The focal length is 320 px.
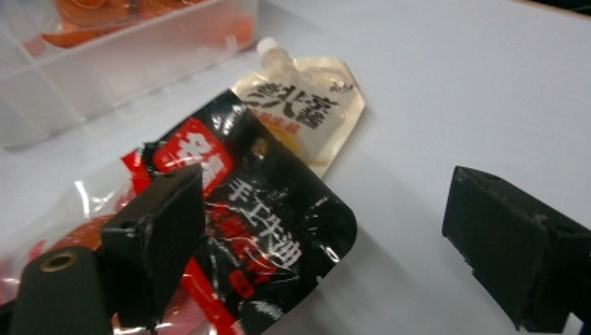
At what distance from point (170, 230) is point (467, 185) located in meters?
0.079

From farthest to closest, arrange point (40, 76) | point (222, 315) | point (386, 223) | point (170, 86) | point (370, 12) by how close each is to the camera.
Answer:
point (370, 12)
point (170, 86)
point (40, 76)
point (386, 223)
point (222, 315)

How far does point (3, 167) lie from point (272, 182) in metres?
0.197

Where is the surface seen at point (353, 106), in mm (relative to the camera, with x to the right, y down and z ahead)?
(35, -37, 196)

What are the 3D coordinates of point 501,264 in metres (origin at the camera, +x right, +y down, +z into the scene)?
(0.049, 0.023, 0.077)

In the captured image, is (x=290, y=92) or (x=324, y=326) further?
(x=290, y=92)

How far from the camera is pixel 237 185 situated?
0.451 ft

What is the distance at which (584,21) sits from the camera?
0.852ft

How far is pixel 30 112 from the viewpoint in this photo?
0.659 ft

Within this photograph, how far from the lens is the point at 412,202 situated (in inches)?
6.40

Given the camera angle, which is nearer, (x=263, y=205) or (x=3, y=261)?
(x=263, y=205)

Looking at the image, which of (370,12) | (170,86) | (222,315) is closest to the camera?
(222,315)

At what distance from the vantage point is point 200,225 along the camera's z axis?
93mm

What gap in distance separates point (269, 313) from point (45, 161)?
190 mm

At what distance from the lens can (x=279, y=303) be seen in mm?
112

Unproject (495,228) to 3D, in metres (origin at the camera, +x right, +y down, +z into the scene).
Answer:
(0.049, 0.015, 0.078)

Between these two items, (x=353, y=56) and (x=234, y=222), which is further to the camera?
(x=353, y=56)

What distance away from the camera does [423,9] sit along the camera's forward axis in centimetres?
29.9

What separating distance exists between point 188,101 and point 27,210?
0.388 feet

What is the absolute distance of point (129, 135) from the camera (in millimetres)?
217

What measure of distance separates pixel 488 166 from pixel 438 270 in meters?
0.071

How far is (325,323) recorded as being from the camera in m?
0.129

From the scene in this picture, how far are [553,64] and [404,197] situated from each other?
0.166m
